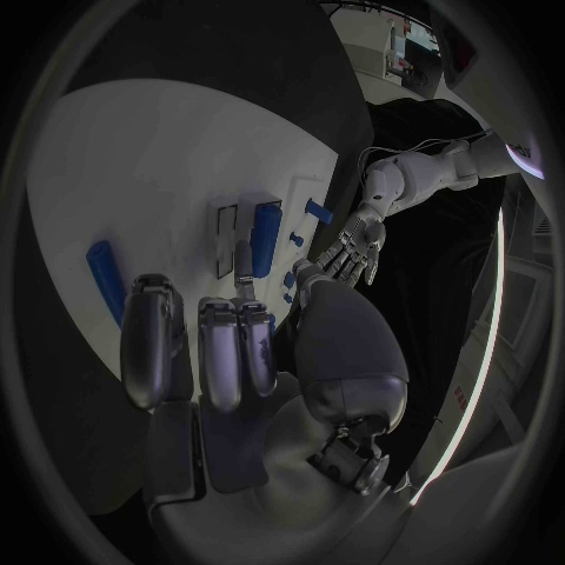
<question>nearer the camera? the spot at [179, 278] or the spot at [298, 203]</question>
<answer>The spot at [179, 278]</answer>
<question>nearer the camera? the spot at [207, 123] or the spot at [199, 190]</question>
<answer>The spot at [207, 123]</answer>
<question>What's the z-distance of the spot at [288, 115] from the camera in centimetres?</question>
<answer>12.7 cm</answer>
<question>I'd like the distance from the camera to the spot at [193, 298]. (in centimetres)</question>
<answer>13.7 cm</answer>
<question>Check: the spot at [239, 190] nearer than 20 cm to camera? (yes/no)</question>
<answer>Yes</answer>
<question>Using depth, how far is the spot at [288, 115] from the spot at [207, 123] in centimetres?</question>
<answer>9.3 cm</answer>
